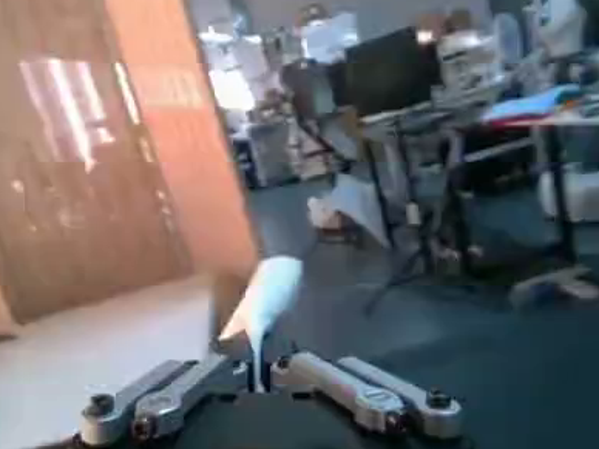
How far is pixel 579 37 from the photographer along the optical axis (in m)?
2.896

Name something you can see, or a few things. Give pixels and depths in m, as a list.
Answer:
- wooden partition (50,125): 1.280 m

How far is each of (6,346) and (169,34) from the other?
2.656ft

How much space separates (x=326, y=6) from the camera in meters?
5.925

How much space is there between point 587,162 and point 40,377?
3.186 m

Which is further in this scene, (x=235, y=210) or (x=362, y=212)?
(x=362, y=212)

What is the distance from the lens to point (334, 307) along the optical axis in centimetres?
292.3

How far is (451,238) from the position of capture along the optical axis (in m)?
2.837

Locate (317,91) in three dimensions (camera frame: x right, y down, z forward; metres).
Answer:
(0.111, -0.914, 3.560)

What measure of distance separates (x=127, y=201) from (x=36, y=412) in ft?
2.238

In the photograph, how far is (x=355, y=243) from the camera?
3.847m

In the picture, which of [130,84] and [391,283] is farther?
[391,283]

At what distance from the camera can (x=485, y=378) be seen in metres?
0.586

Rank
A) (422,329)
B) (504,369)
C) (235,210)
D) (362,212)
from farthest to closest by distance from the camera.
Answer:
(362,212) > (422,329) > (235,210) > (504,369)

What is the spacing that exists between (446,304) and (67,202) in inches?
73.90

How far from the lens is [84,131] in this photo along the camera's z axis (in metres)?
1.297

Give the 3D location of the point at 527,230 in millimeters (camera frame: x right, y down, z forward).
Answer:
(1292, 36, 3127)

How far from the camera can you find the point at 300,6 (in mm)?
5903
